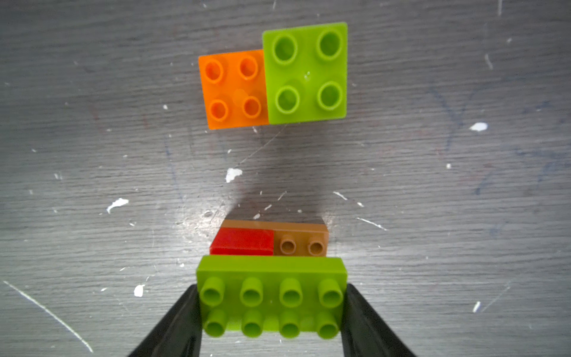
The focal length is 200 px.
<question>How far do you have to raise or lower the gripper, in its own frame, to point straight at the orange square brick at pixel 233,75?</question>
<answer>The gripper should go 8.7 centimetres up.</answer>
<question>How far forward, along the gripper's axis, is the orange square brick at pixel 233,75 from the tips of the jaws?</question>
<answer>Around 3.9 centimetres to go.</answer>
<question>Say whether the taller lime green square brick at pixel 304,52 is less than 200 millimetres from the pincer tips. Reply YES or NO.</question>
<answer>YES</answer>
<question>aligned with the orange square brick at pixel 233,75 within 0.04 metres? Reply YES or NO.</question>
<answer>NO</answer>
